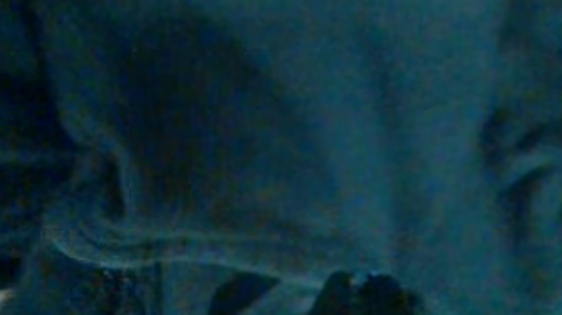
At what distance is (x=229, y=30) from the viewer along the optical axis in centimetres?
20.4

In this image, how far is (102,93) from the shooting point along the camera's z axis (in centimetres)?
20.0

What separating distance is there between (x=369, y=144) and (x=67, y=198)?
3.76 inches

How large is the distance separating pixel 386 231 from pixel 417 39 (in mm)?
67

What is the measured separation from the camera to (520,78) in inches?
7.95

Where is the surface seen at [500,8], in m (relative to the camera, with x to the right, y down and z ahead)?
(0.079, -0.054, 0.204)

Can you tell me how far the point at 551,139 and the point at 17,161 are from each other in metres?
0.175

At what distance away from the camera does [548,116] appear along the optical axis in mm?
201

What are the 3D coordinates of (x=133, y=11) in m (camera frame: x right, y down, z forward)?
(-0.049, -0.049, 0.204)

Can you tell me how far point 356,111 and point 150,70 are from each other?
0.228 ft

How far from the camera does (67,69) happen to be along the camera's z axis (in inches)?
7.91

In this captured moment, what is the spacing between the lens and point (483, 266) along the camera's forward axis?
19.6cm

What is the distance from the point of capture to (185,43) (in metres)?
0.204

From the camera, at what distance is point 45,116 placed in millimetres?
199

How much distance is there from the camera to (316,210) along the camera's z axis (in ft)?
0.647

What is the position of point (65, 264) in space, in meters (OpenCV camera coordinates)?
(-0.063, 0.031, 0.192)

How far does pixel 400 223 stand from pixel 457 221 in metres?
0.019

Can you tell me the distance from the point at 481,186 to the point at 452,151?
1.5 centimetres
